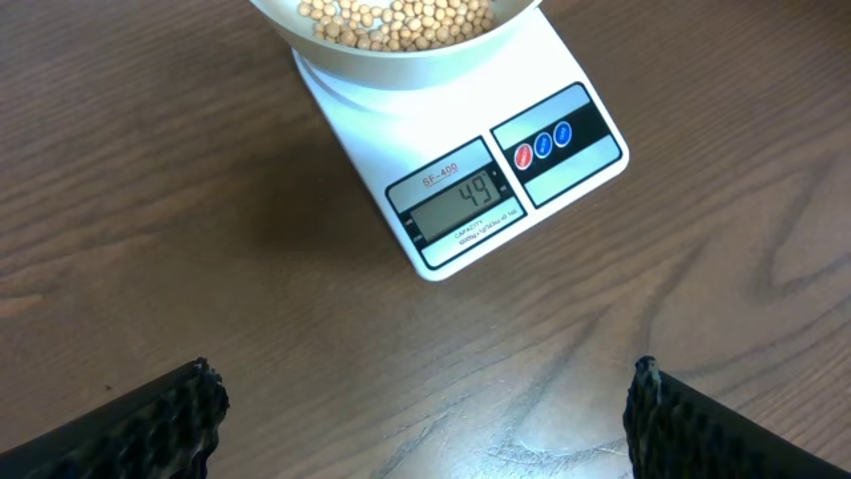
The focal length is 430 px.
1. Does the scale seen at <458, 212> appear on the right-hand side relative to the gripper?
yes
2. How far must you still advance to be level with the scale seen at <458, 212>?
16.3 cm in the pointing direction.
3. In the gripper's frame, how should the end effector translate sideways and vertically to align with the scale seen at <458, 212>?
Move 1.7 cm right and 2.4 cm down.
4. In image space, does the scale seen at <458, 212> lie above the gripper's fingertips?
Yes.
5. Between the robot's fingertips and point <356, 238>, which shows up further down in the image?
The robot's fingertips are further down in the image.
